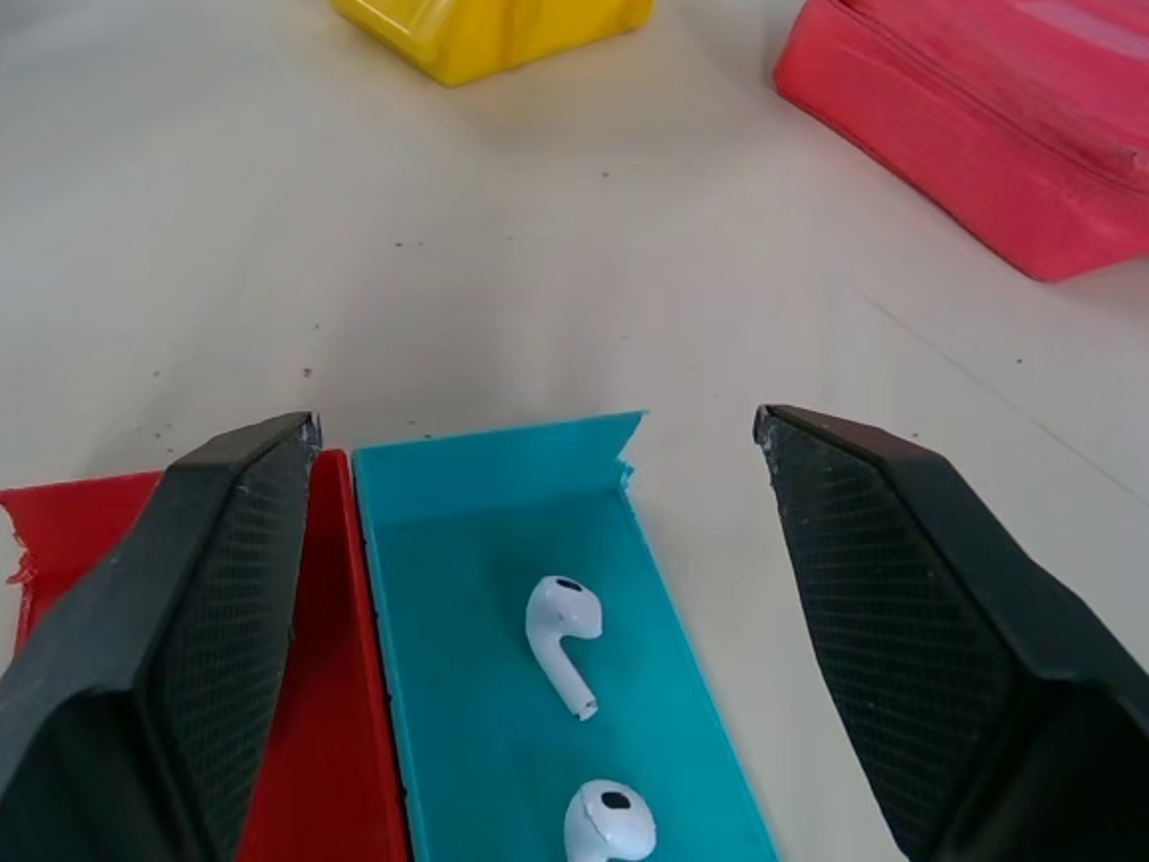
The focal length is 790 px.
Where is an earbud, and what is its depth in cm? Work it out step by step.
Position in the image: (608, 823)
Edges: (566, 821), (653, 821)
Apparent size = 653 - 566 = 87 px
Actual size ~ 1.7 cm
Distance from the camera = focal length * actual size / apparent size = 790 * 1.7 / 87 = 15.4 cm
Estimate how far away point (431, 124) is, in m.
0.344
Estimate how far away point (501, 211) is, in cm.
30.8
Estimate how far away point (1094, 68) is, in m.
0.343
